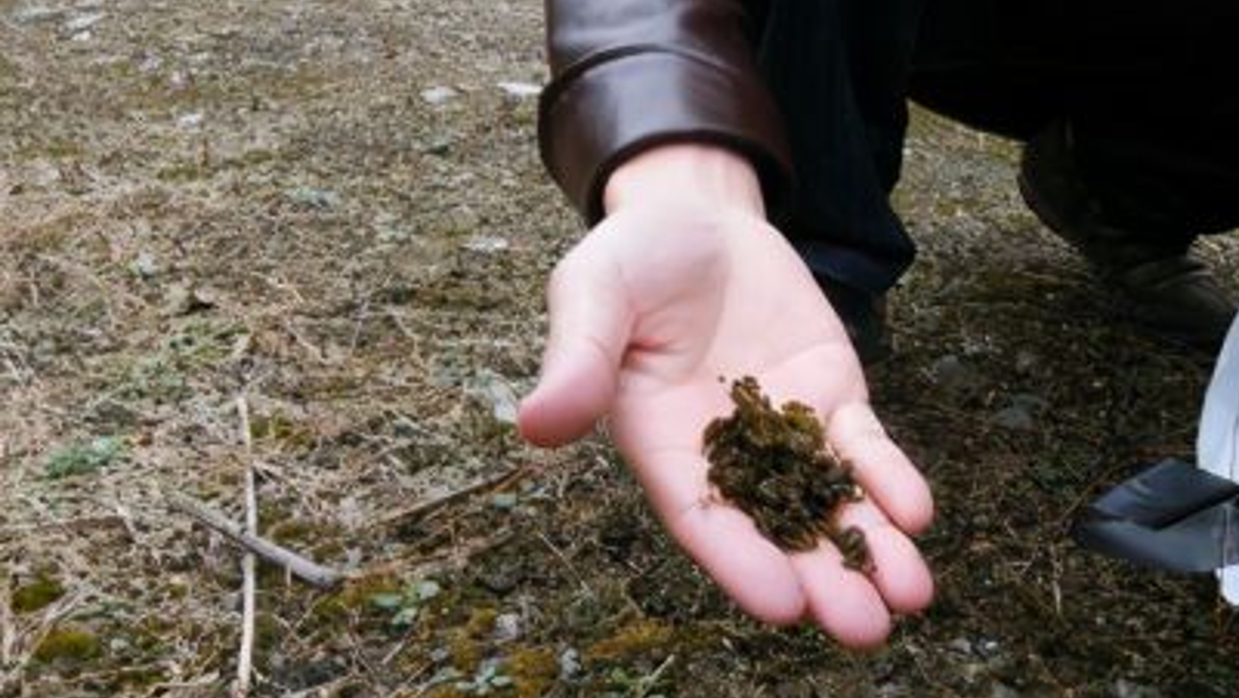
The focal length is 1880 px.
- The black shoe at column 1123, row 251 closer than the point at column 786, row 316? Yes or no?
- No.
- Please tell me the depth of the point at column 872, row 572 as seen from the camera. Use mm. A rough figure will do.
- About 722 mm.
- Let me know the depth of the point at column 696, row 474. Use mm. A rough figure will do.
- About 742 mm.
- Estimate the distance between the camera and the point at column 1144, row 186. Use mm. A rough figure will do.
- About 1137 mm.
